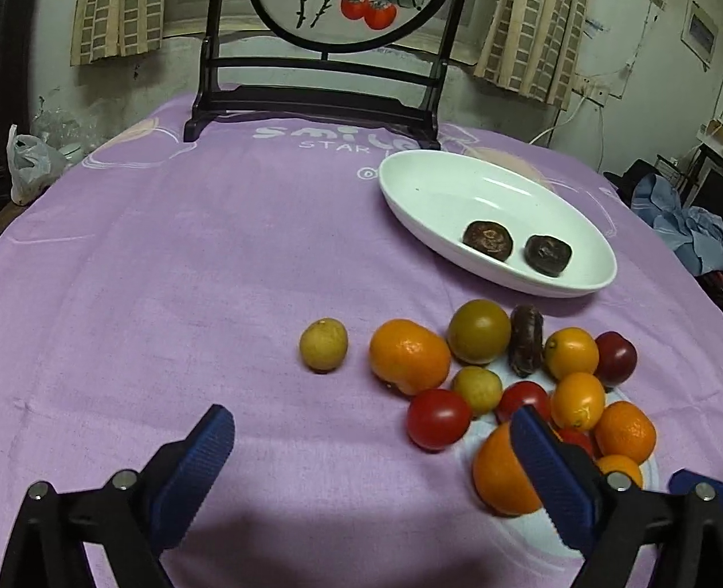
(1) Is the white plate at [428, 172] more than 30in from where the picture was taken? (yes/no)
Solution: no
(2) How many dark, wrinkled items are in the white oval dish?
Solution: There are two dark, wrinkled items in the dish.
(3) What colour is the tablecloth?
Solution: The tablecloth is purple.
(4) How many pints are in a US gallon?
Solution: There are 8 pints in a US gallon.
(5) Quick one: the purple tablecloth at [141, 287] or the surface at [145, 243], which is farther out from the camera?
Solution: surface at [145, 243]
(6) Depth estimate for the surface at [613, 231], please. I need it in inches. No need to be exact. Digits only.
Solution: 16
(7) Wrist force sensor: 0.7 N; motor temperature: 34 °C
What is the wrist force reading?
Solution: The wrist force reading is 0.7 N.
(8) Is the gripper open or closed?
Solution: It is open.
